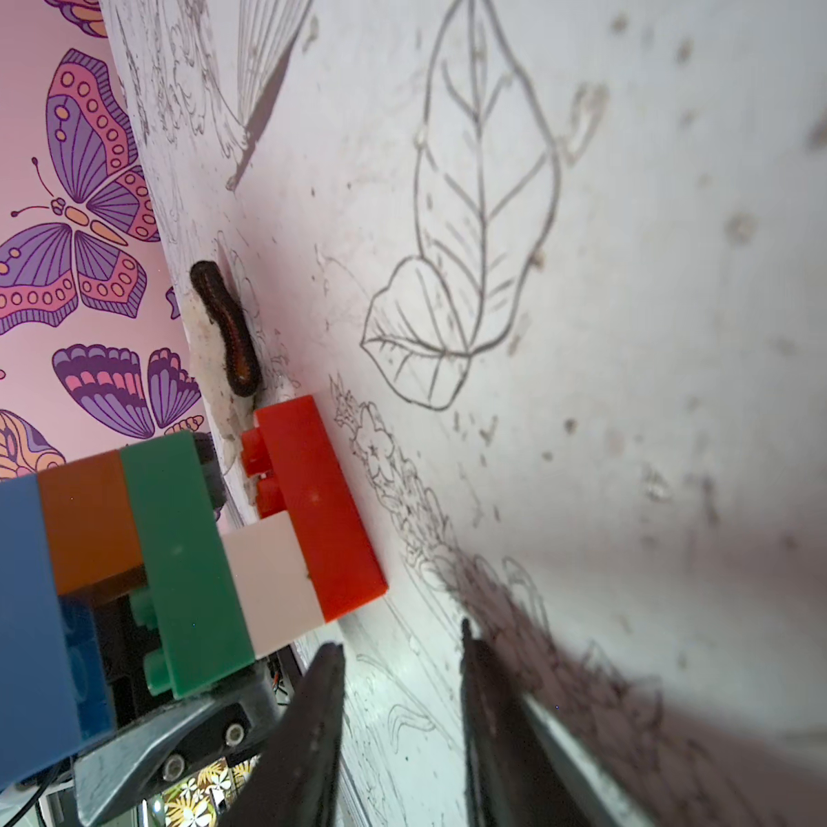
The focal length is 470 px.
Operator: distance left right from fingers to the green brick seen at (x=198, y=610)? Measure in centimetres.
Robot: My estimate is 5.3 centimetres left.
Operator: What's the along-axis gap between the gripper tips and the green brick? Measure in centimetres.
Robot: That'd be 2.2 centimetres.
